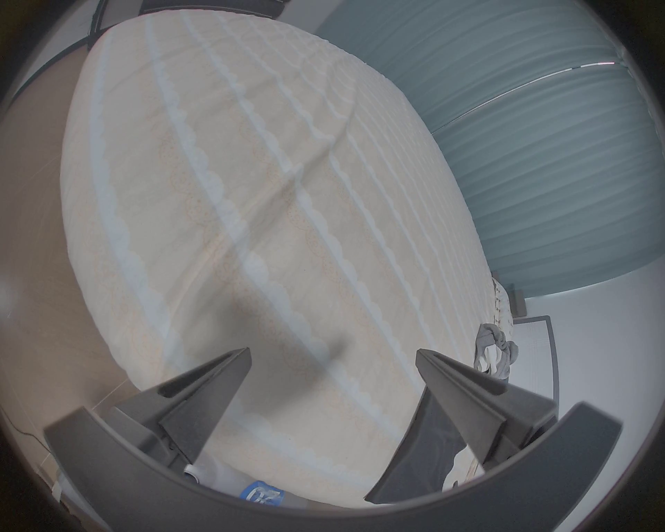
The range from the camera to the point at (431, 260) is 32.2 centimeters.
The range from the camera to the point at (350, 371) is 15.7 centimeters.
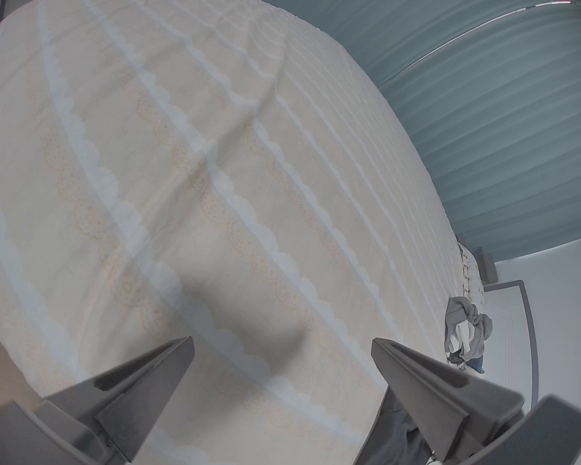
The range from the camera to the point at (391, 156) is 48.2 centimeters.
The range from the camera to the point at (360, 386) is 17.1 centimeters.
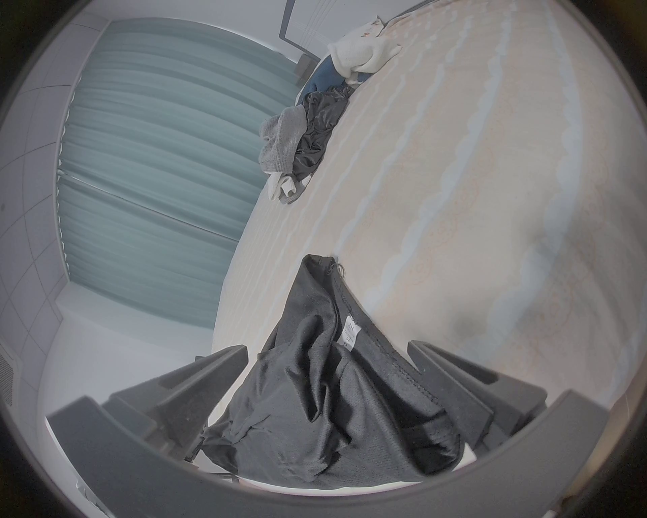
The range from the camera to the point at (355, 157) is 22.3 centimeters.
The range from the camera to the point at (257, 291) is 41.3 centimeters.
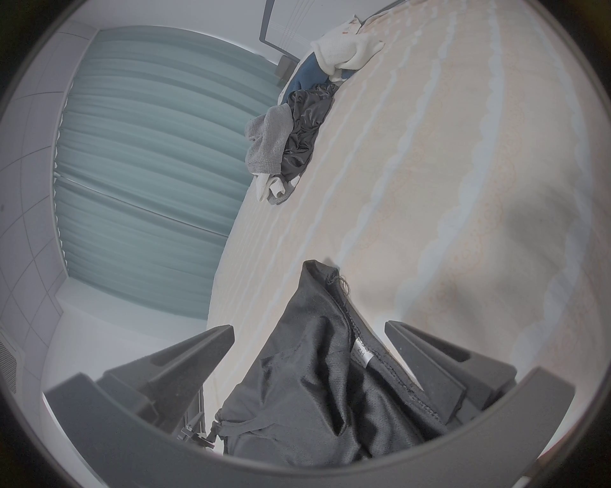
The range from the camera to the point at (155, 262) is 152.2 centimeters.
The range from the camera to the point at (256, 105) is 112.2 centimeters.
